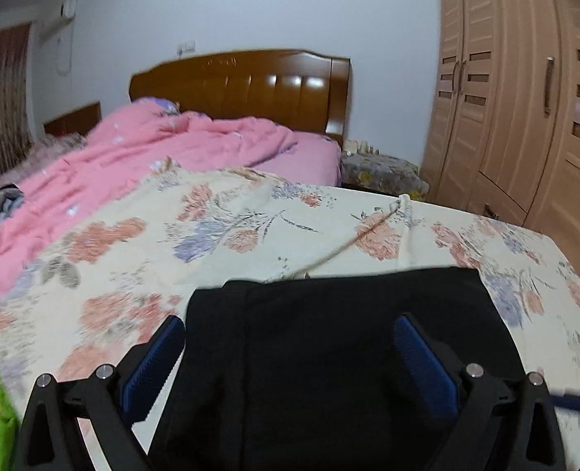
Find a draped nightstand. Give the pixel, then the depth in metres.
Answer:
[379, 173], 1.417 metres

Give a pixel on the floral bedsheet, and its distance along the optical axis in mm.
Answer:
(217, 239), 380 mm

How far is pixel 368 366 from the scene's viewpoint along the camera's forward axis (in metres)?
0.152

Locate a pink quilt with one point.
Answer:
[159,160]

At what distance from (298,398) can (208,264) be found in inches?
9.20

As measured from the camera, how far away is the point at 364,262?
0.341 m

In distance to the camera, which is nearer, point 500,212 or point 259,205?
point 259,205

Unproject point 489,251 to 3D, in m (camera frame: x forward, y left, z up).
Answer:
(0.376, -0.376, -0.024)

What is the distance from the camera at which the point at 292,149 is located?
1.251 metres

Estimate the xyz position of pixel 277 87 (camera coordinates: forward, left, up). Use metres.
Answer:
(1.494, 0.079, 0.976)

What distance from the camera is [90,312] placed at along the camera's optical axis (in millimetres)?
233

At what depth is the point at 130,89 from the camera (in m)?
1.627

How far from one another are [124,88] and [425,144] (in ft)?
8.473

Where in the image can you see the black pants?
(333, 347)

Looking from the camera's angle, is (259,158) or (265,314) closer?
(265,314)

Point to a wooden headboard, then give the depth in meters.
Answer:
[250,86], 1.512 meters

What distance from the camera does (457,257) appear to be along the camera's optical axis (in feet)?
1.175

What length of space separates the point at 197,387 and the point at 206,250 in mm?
241

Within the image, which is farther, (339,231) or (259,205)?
(259,205)

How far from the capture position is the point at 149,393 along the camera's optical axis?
2.67 inches

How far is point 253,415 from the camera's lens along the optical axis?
4.83 inches

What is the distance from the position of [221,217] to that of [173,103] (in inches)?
62.25
